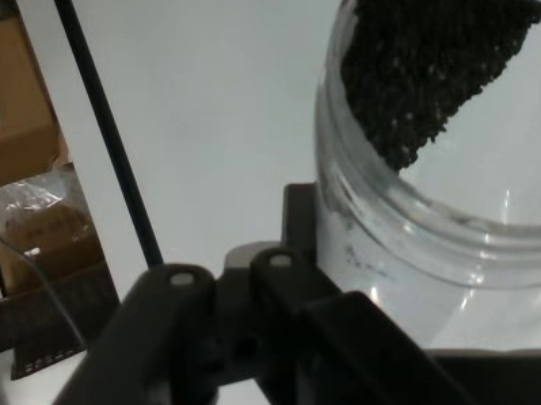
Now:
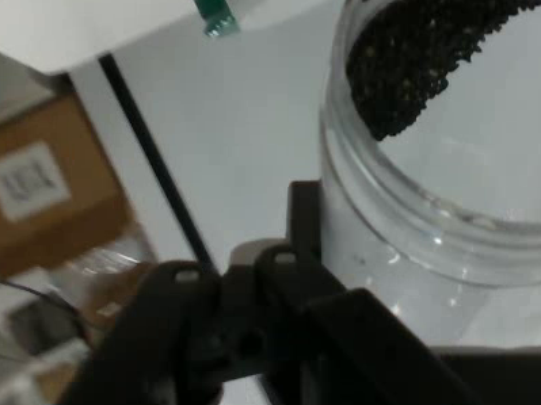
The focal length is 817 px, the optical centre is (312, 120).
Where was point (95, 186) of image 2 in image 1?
[28, 115]
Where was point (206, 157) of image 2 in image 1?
[147, 95]
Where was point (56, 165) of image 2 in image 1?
out of view
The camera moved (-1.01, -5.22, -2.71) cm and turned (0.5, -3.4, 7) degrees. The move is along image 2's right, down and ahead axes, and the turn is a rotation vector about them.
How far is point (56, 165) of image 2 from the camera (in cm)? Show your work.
In image 1: out of view, so can't triangulate
Estimated depth ≈ 130.6 cm
